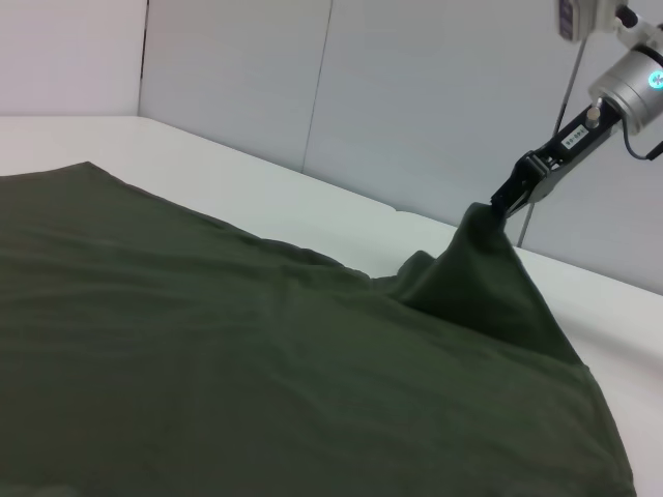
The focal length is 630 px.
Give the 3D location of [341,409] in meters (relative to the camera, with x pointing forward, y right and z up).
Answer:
(0.416, 0.011, -0.103)

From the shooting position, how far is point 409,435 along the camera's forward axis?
40.4 centimetres

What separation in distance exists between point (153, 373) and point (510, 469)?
233 millimetres

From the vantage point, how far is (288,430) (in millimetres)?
385

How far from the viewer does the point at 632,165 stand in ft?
2.566

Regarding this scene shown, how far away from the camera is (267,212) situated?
0.797 metres

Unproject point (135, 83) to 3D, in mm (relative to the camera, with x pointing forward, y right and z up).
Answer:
(1139, -339, 304)

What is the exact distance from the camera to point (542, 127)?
32.51 inches

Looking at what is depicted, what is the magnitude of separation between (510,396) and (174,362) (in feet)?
0.812

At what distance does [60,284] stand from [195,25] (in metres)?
0.697

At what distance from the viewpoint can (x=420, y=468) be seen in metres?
0.375

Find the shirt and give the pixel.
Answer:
(207, 352)

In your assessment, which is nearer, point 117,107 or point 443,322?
point 443,322

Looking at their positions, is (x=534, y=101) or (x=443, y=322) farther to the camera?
(x=534, y=101)

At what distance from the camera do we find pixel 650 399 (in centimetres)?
52.0

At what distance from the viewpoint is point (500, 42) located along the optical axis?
0.829 meters

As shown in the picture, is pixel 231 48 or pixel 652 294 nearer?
pixel 652 294

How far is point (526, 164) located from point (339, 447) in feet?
0.993
